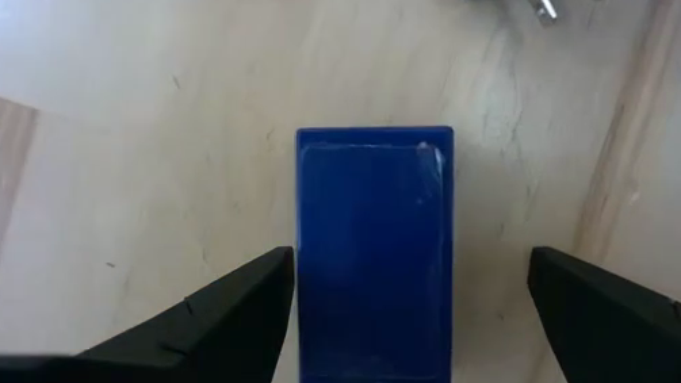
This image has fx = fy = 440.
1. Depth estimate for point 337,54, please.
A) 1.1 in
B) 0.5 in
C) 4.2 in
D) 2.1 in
C) 4.2 in
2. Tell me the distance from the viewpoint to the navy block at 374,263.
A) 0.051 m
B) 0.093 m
B) 0.093 m
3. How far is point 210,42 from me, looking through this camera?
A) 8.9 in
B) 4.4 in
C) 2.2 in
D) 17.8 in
B) 4.4 in
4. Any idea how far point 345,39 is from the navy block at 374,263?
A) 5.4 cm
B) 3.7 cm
A) 5.4 cm
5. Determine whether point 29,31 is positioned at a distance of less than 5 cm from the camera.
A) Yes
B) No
B) No
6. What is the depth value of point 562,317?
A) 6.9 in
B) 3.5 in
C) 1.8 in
B) 3.5 in
